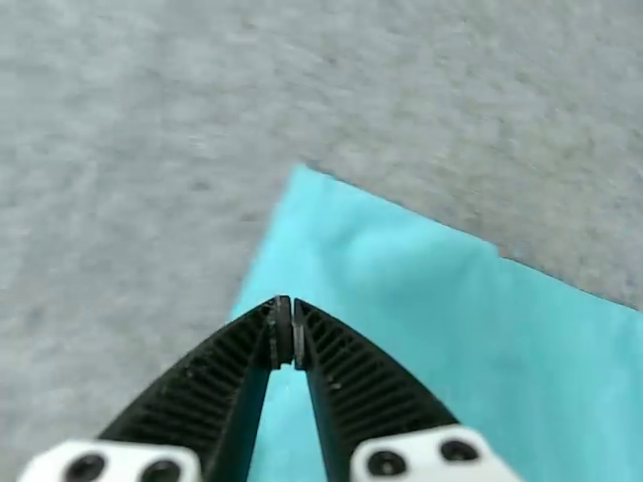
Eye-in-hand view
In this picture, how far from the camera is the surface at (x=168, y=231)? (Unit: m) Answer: 0.221 m.
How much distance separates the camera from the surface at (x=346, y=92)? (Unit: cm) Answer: 24.7 cm.
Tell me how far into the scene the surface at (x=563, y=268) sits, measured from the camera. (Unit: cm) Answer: 24.5 cm.
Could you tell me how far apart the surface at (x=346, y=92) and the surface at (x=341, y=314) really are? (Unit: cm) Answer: 11.8 cm.
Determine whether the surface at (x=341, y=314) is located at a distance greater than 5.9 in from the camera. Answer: Yes.
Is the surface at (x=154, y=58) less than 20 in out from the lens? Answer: Yes.
